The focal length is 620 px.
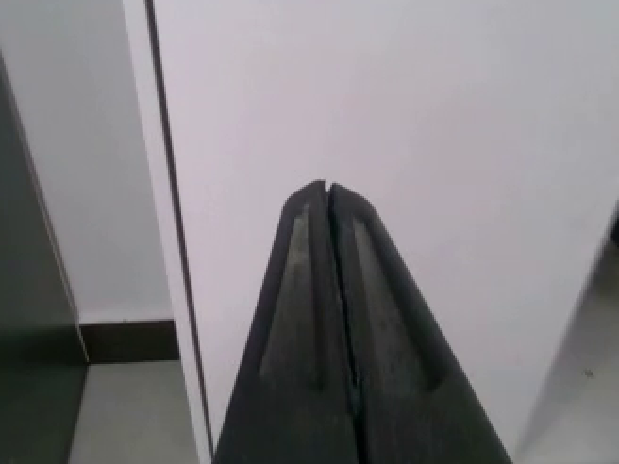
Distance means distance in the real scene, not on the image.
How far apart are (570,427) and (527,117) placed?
372 mm

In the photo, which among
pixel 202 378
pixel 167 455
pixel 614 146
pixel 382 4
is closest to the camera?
pixel 382 4

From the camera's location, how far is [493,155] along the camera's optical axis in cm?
32.5

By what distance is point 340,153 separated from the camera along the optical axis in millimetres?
315

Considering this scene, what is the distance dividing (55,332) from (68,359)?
2.09 inches

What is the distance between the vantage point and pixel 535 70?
0.977 feet

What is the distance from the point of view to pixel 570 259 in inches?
14.81

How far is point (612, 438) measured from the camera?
56.1 cm

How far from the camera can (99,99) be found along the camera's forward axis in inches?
22.46

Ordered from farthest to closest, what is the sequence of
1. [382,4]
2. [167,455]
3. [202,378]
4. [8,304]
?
[167,455] → [8,304] → [202,378] → [382,4]

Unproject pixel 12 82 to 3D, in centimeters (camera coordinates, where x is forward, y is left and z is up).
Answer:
(55.2, 27.7, 13.9)

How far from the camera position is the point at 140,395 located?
2.415 feet

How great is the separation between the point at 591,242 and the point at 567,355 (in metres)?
0.296

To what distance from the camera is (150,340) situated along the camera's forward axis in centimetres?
75.6

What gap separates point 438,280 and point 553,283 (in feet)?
0.246

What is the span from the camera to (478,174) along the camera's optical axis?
1.088 feet

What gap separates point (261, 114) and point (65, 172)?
1.278ft

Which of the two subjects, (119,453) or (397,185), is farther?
(119,453)

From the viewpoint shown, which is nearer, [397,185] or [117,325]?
[397,185]

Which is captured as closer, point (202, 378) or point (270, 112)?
point (270, 112)

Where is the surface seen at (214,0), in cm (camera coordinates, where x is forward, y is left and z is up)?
(26.3, 4.2, 10.0)

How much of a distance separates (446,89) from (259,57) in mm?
92

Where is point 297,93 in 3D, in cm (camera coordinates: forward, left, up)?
(29.2, 0.6, 6.6)
